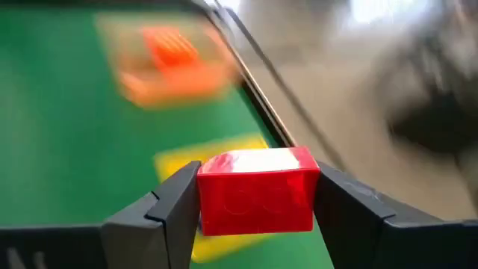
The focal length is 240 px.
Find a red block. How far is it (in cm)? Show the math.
Position in the image: (257, 191)
Edges: (198, 194), (315, 188)
Size in pixels = √((315 - 198)² + (194 - 188)²) = 117 px
Physical size ≈ 4.5 cm
Distance = focal length · physical size / size in pixels = 240 · 4.5 / 117 = 9.2 cm
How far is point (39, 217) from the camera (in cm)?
26.3
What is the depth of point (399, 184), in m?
1.978
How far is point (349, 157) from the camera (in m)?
1.935
